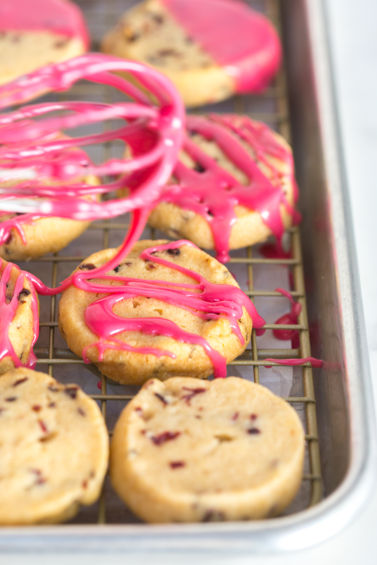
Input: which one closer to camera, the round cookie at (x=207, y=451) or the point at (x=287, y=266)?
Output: The round cookie at (x=207, y=451), it seems.
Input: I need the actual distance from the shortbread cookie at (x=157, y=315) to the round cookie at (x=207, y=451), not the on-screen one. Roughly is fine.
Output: Looks like 5 cm.
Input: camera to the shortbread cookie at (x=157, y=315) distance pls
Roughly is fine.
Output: The depth is 28 cm.
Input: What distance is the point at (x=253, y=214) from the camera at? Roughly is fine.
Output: Approximately 31 cm.
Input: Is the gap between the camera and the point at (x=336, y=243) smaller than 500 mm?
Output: yep
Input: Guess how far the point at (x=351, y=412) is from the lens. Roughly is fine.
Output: Maybe 25 cm.
